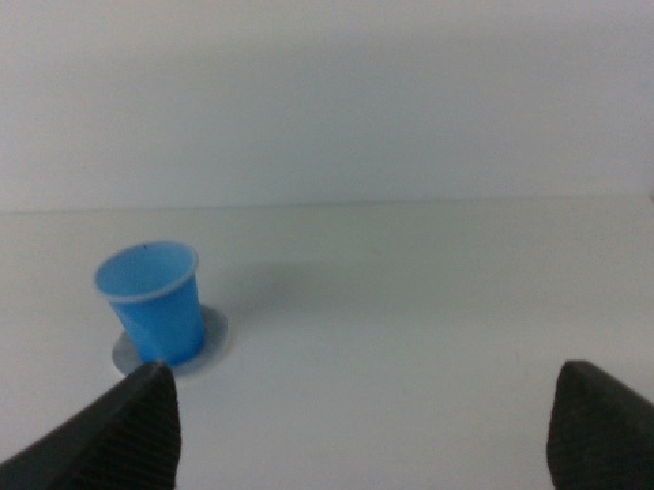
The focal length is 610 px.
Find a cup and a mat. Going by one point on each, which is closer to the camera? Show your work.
Cup: pixel (156, 300), depth ≈ 39.9 cm
Mat: pixel (213, 342), depth ≈ 47.5 cm
Comparison: 39.9 < 47.5
Closer to the camera: cup
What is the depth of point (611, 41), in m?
0.527
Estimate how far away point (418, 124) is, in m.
0.585
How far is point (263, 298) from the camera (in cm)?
52.1
